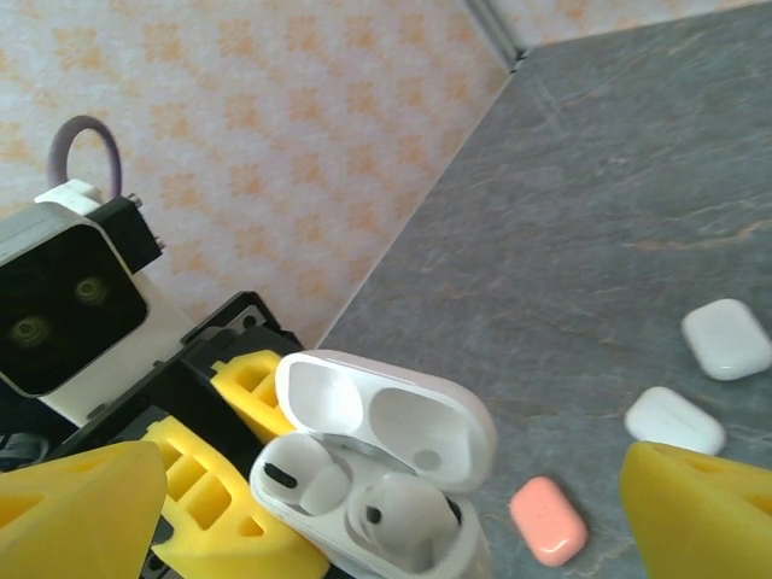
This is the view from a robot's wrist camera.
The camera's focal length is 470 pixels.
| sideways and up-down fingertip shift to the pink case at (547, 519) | right 11.8 cm, down 24.3 cm |
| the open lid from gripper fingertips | 1.2 cm |
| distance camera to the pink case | 35.5 cm |
